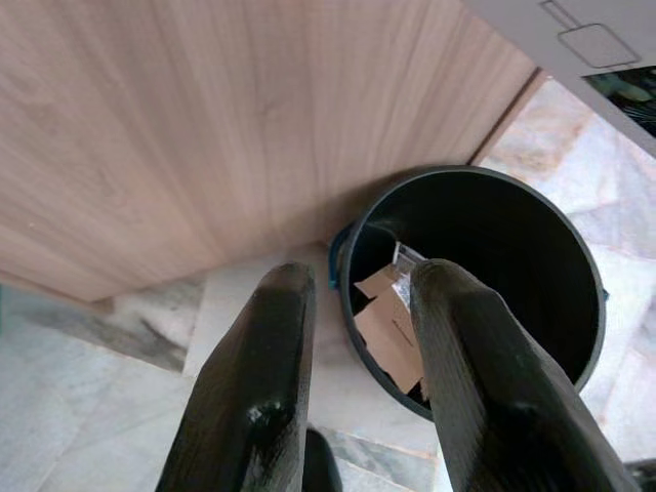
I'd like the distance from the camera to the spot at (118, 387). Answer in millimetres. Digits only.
652
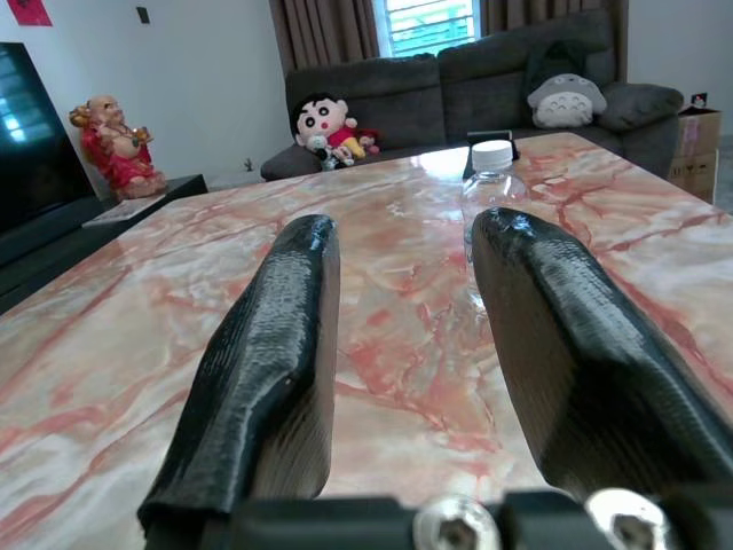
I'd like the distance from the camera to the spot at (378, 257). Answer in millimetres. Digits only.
537
